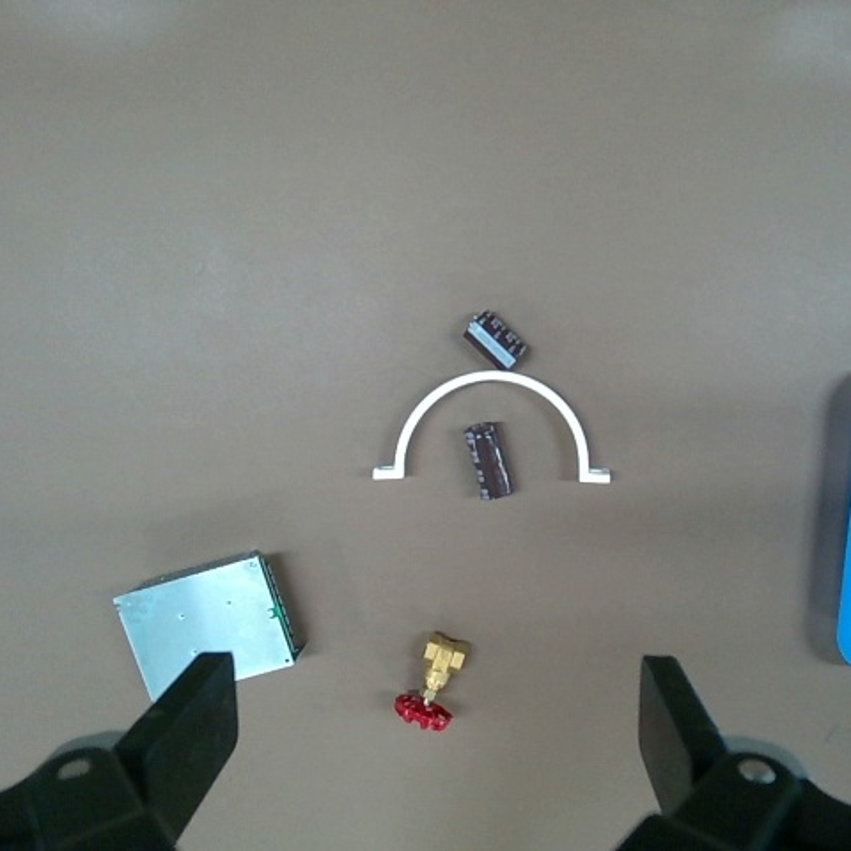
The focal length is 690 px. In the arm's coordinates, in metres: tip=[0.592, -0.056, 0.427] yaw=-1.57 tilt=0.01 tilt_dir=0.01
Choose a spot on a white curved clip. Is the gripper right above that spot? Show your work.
White curved clip: pixel (587, 474)
Where the gripper would land: (470, 466)
Offset right in the picture ~ 0.098 m
Offset up in the picture ~ -0.005 m
Picture right, in the arm's axes = (cos(yaw), sin(yaw)) = (cos(-1.57), sin(-1.57)) = (0.001, -1.000)
Picture up, in the arm's axes = (-sin(yaw), cos(yaw)) = (1.000, 0.001)
Move = offset right * picture right + offset up * picture up = 0.098 * (0.001, -1.000) + (-0.005) * (1.000, 0.001) = (-0.005, -0.098) m
Target = tip + move = (0.592, -0.056) + (-0.005, -0.098) = (0.587, -0.154) m
Length of the move = sqrt((-0.005)**2 + (-0.098)**2) = 0.098 m
Lined up (within 0.02 m)? 0.098 >= 0.02, so no
